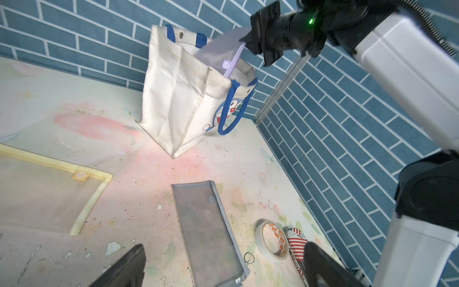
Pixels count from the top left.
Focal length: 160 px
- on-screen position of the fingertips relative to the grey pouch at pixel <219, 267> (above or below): above
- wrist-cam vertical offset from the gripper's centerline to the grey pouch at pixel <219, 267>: down by 25.6 cm
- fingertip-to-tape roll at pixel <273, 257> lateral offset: right by 11.7 cm
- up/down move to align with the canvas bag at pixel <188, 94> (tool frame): up by 3.5 cm
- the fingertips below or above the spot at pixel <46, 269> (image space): above
